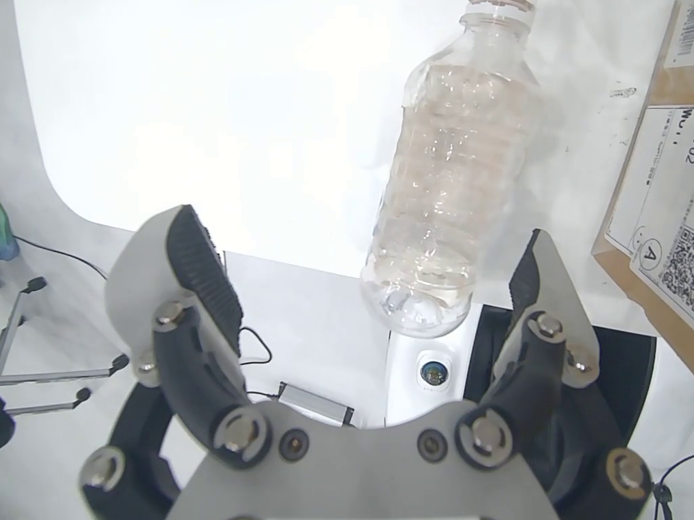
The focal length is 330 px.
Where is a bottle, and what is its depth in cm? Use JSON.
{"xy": [468, 101], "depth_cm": 13.9}
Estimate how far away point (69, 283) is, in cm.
123.6
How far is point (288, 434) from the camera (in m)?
0.06
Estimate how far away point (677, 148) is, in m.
0.14
